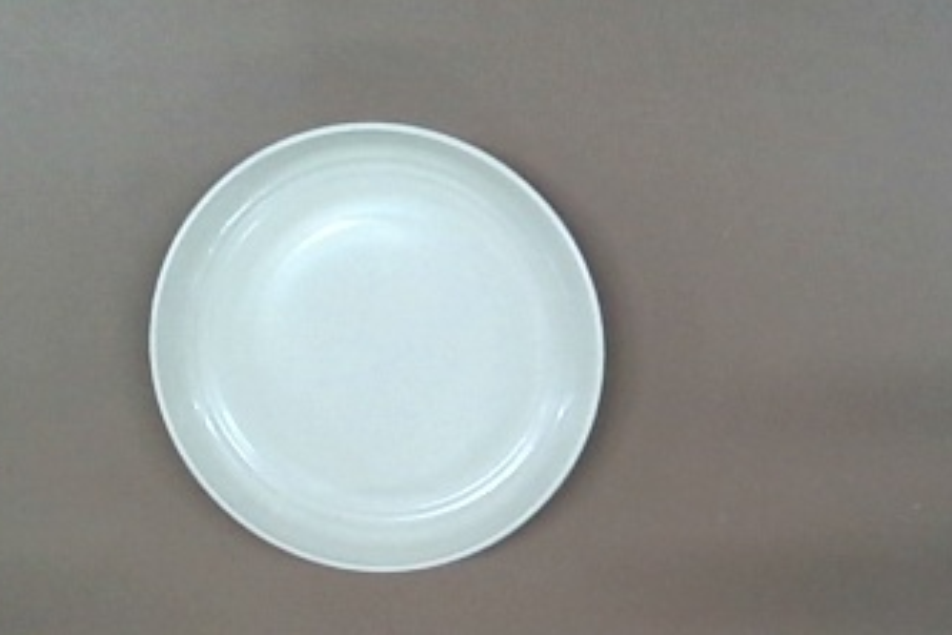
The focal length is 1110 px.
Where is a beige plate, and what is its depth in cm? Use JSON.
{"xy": [378, 341], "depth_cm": 50.2}
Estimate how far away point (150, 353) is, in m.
0.509
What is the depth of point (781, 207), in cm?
49.2
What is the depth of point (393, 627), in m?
0.545
